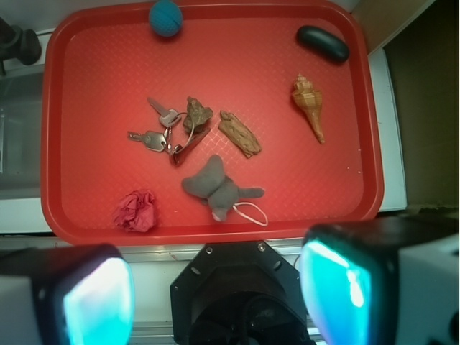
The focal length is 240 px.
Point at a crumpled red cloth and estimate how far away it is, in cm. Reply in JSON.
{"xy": [136, 210], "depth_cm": 25.8}
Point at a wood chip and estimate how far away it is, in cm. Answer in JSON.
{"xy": [238, 134], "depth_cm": 27.6}
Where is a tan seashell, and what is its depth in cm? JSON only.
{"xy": [310, 103], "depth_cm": 27.1}
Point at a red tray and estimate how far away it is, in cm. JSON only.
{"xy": [93, 87], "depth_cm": 28.7}
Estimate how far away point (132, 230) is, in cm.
26.6
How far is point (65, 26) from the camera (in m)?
0.281
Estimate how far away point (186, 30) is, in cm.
29.6
